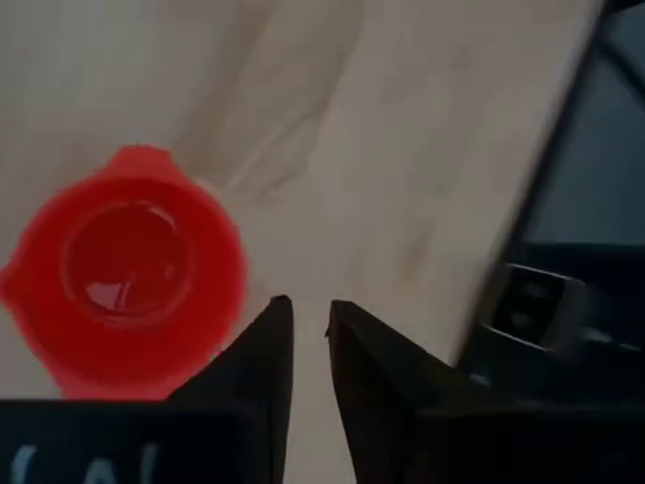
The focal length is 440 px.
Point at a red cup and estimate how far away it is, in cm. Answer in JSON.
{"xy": [118, 287], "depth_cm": 18.2}
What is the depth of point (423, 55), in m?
0.234
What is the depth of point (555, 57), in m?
0.276
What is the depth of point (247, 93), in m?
0.198
